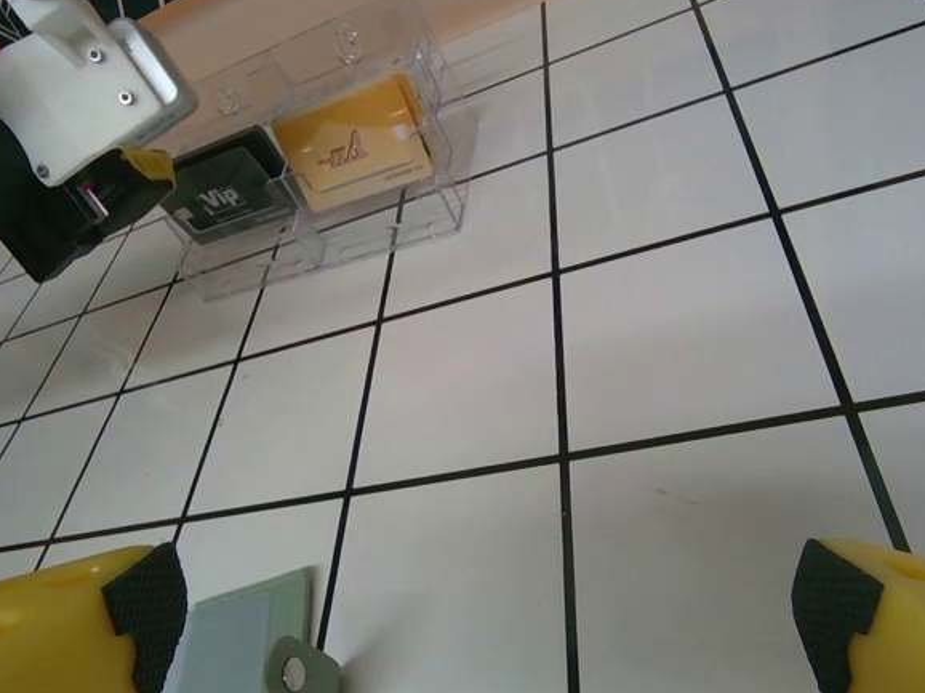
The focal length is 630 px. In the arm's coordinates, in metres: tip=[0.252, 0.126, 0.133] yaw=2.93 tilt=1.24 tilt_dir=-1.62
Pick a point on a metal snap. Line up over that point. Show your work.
Metal snap: pixel (290, 676)
Where the gripper would land: below the picture
Offset right in the picture: about -0.106 m
Offset up in the picture: about 0.018 m
Picture right, in the arm's axes = (cos(yaw), sin(yaw)) = (cos(2.93), sin(2.93)) = (-0.978, 0.210)
Picture up, in the arm's axes = (-sin(yaw), cos(yaw)) = (-0.210, -0.978)
Move = offset right * picture right + offset up * picture up = -0.106 * (-0.978, 0.210) + 0.018 * (-0.210, -0.978) = (0.100, -0.040) m
New position = tip + move = (0.252, 0.126) + (0.100, -0.040) = (0.352, 0.086) m
Distance to move = sqrt(0.100^2 + (-0.040)^2) = 0.108 m
Already lined up (within 0.02 m)? 0.108 >= 0.02, so no
